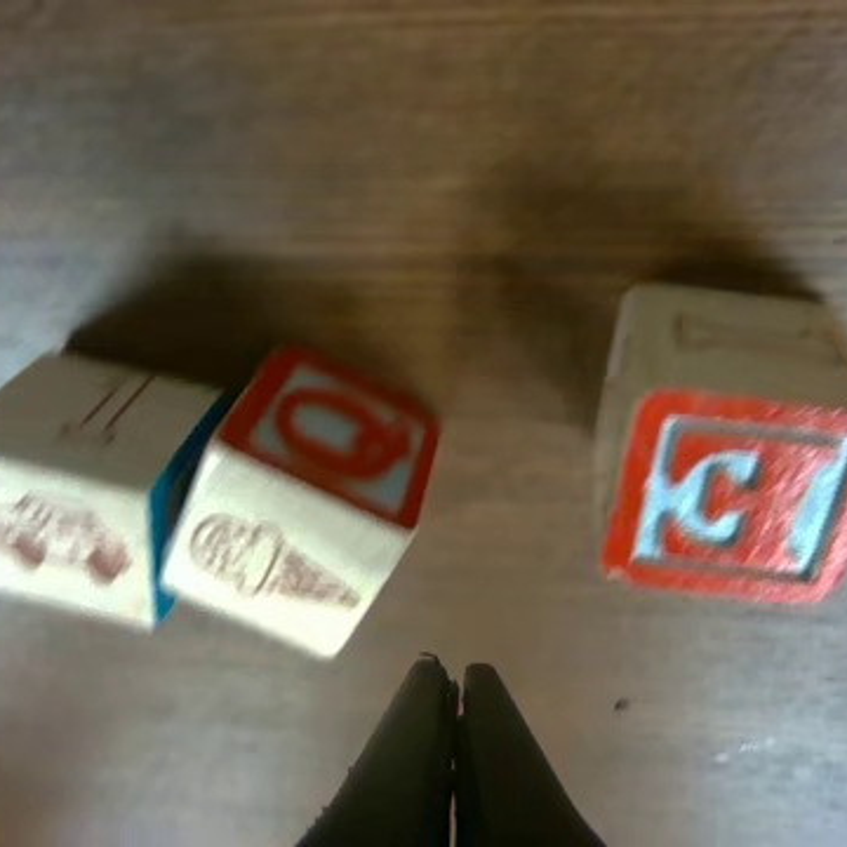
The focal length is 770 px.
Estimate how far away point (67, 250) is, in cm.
12.0
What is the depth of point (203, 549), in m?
0.108
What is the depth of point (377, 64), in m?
0.099
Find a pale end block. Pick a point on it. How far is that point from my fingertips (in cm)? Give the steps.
Where the fingertips would meet: pixel (448, 701), depth ≈ 9.5 cm
Pale end block: pixel (71, 455), depth ≈ 10.8 cm
Forward = object depth - fingertip depth = 10.8 - 9.5 = 1.3 cm
Right of the fingertips ≈ -5.3 cm
Down from the fingertips ≈ -3.0 cm
Distance = sqrt(forward^2 + right^2 + down^2) = sqrt(1.3^2 + (-5.3)^2 + (-3.0)^2) = 6.2 cm
